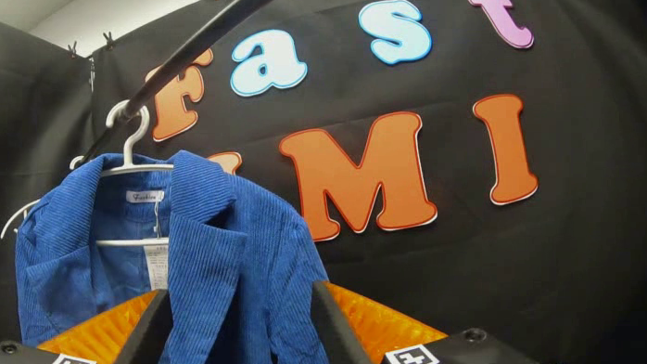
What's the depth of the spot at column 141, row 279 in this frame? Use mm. 287
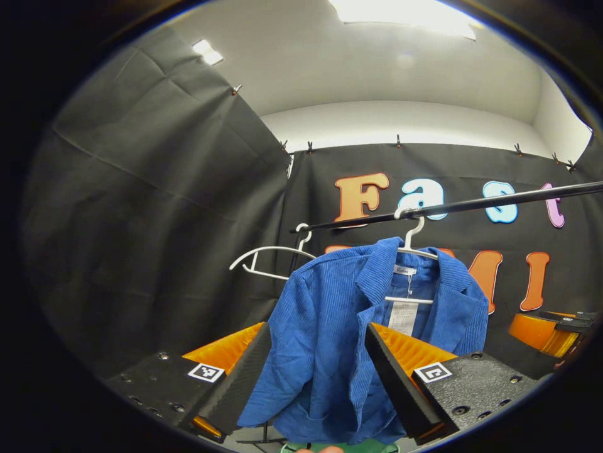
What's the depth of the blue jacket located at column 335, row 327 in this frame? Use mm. 273
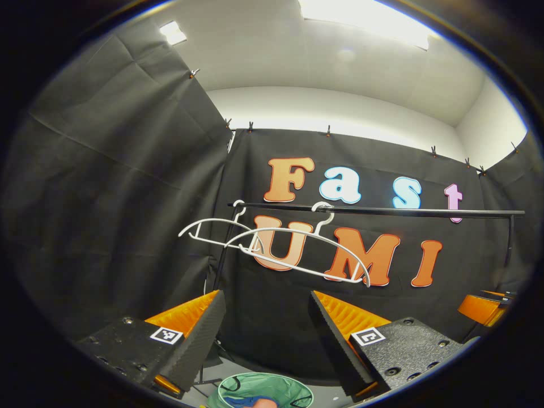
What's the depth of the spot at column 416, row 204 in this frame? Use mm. 773
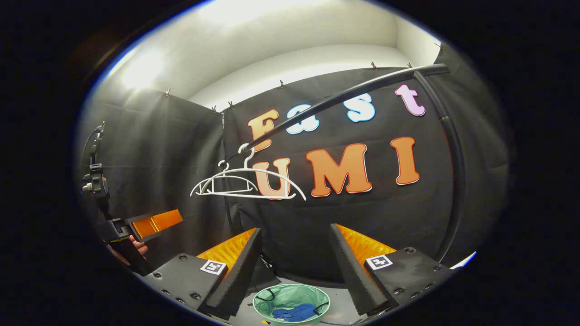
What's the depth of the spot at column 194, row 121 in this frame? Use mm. 910
